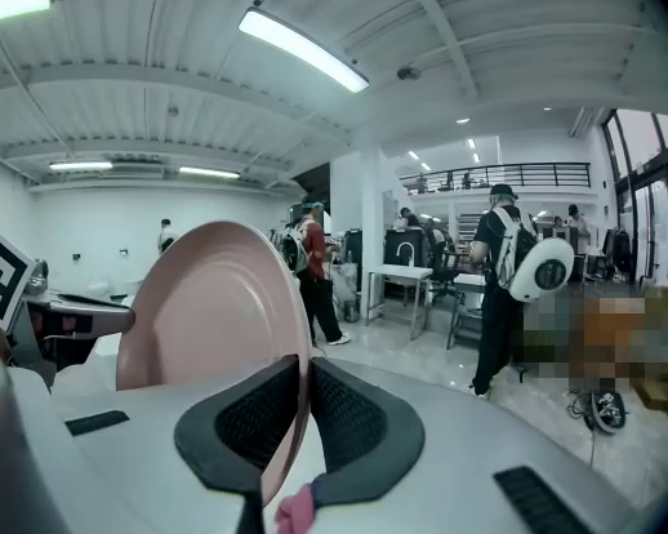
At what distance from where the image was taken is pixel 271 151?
3.161 m

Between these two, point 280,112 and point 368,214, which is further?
point 368,214

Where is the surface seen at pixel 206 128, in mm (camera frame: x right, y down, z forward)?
(-1773, -2022, 2064)

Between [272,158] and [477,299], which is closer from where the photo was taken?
[477,299]

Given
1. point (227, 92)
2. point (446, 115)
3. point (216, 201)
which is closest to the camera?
point (227, 92)

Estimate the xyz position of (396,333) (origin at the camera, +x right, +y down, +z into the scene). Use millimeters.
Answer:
(783, 818, 2339)

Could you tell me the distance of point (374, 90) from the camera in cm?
174.4

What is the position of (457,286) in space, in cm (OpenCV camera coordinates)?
(125.1, 20.4, 184.7)

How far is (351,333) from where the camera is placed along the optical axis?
2355mm

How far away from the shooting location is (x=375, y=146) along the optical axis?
8.211ft

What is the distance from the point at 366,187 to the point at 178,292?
2.806 m

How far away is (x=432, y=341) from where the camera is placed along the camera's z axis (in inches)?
83.33

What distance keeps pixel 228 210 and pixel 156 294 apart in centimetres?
486.9

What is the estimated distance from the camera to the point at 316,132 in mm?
2331

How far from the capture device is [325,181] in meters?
4.014

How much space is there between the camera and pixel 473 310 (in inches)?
79.18

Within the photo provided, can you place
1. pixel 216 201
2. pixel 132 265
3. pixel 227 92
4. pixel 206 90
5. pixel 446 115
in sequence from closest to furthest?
pixel 206 90, pixel 227 92, pixel 446 115, pixel 132 265, pixel 216 201

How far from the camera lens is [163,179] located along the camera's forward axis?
279.6cm

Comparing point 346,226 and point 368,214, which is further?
point 346,226

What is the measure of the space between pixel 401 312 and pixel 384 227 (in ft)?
4.813

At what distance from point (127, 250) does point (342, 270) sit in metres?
4.304

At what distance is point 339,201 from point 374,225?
3.172ft

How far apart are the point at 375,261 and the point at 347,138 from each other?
6.395ft
